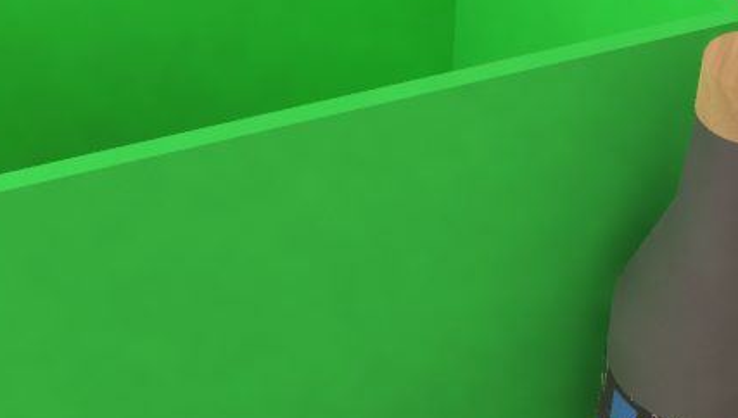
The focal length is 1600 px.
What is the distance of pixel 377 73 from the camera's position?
684mm

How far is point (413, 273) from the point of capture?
0.48 m

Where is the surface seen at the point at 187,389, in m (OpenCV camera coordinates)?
(-0.053, 0.053, 0.476)

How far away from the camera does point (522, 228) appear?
19.16 inches

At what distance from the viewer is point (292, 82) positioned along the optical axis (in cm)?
67.0

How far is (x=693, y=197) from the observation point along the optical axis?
0.45 meters

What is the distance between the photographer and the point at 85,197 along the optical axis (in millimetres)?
417

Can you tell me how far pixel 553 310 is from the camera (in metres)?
0.52

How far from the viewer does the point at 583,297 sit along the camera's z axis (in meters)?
0.52

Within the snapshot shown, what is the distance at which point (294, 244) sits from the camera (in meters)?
0.46
